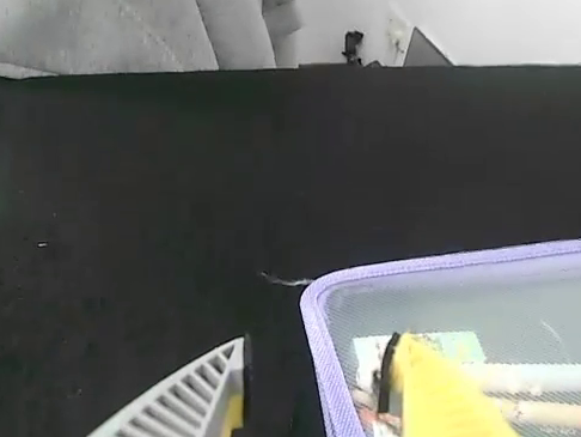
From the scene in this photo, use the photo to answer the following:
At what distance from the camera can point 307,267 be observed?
32.5cm

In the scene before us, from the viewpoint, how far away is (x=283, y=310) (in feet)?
0.998

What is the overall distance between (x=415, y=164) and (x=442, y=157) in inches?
0.95

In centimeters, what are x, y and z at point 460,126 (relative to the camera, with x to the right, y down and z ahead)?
(13.6, -7.4, 43.6)

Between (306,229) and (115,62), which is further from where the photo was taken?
(115,62)

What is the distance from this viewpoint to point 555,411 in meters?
0.262

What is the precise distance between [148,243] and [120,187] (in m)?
0.056

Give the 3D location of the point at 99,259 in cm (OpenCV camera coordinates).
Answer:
(-11.4, 2.4, 32.4)

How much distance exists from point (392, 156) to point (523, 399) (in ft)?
0.644

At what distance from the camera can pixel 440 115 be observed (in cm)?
44.6

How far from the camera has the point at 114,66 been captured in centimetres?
48.9

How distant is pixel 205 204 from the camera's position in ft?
1.179

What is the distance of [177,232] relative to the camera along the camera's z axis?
341 millimetres

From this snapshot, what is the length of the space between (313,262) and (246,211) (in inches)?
2.39

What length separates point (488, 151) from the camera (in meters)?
0.416

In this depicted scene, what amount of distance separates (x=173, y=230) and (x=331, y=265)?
0.333 ft

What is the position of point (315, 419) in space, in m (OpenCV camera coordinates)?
(0.012, 0.096, 0.263)

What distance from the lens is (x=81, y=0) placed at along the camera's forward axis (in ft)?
1.488

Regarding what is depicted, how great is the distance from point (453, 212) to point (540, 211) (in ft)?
0.200

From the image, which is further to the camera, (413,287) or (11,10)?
(11,10)

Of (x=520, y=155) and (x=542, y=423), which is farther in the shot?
(x=520, y=155)
